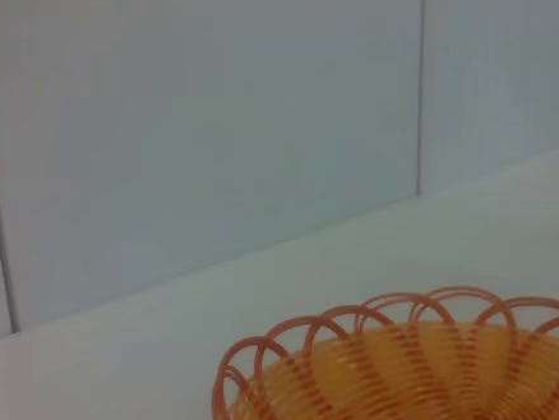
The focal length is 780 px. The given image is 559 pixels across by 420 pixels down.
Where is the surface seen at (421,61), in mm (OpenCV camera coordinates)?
(119, -124, 667)

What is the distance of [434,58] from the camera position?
678 mm

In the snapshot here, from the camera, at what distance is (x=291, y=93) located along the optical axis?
0.57m

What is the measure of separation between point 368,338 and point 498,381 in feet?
0.20

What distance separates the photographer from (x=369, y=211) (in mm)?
658

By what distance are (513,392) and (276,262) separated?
0.24 meters

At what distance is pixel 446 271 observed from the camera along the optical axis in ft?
1.73

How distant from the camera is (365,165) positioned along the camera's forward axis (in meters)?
0.64

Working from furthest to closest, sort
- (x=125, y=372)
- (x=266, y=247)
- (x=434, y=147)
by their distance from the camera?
(x=434, y=147) → (x=266, y=247) → (x=125, y=372)

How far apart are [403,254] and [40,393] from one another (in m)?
0.28

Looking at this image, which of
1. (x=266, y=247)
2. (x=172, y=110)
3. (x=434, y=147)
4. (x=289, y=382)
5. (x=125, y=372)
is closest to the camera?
(x=289, y=382)

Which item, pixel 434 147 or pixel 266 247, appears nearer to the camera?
pixel 266 247

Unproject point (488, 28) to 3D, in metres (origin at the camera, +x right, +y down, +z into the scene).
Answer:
(0.188, -0.163, 0.725)

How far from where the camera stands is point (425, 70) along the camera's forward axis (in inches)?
26.47

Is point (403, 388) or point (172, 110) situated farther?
point (172, 110)

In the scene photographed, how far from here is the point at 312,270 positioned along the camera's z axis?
21.27 inches

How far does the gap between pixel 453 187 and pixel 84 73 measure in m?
0.39

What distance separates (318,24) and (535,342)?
30.7cm

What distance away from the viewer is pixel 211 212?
53.6 cm

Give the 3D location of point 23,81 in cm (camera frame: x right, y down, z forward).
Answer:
(-14.0, -7.0, 42.4)

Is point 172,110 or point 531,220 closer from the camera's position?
point 172,110

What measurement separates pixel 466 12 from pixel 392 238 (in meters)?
0.23

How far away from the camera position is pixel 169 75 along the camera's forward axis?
490 millimetres
